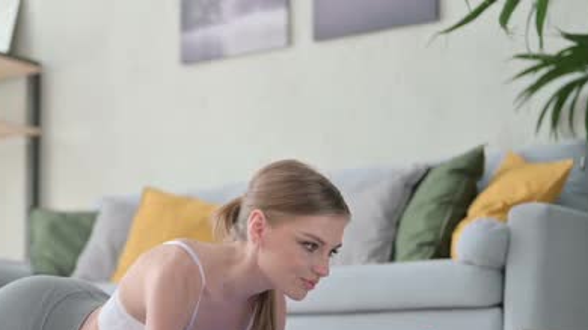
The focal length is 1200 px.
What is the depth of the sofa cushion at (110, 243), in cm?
446.5
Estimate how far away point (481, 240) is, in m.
3.131
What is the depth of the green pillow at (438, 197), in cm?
363.9
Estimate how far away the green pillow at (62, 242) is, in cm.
461.7
